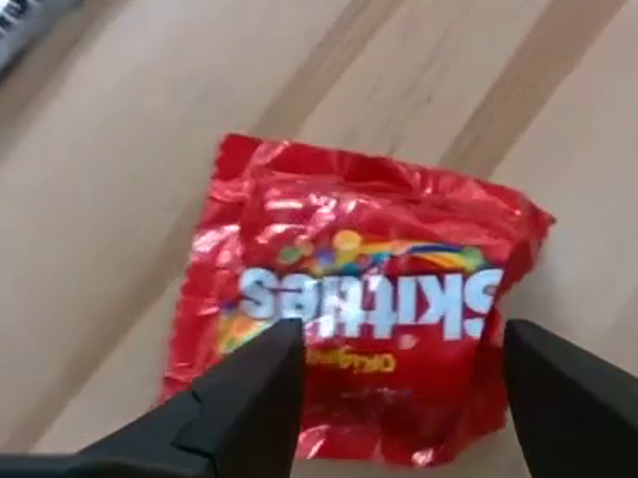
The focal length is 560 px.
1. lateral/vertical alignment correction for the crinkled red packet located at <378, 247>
0.007m left and 0.018m up, roughly.
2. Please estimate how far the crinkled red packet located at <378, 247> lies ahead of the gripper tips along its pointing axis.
Estimated 0.009m.
